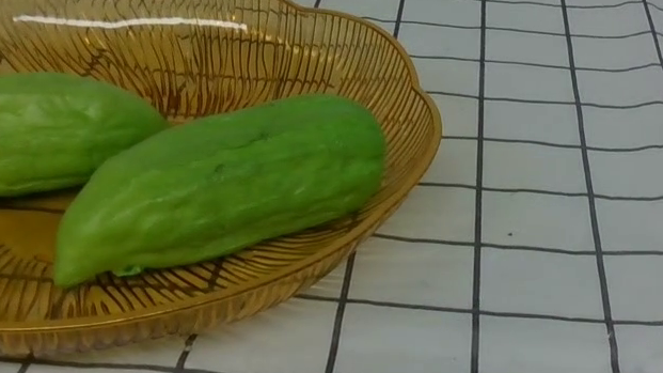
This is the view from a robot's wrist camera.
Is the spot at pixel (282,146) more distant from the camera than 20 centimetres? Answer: Yep
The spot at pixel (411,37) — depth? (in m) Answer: Around 0.534 metres.
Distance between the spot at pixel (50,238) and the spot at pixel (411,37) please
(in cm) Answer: Around 23.5 centimetres, point to point.
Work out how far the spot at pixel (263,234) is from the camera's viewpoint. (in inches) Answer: Estimated at 14.1 inches.
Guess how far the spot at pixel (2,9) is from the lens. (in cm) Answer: The spot at pixel (2,9) sits about 47.1 centimetres away.
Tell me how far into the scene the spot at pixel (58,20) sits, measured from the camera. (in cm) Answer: Depth: 47.6 centimetres.
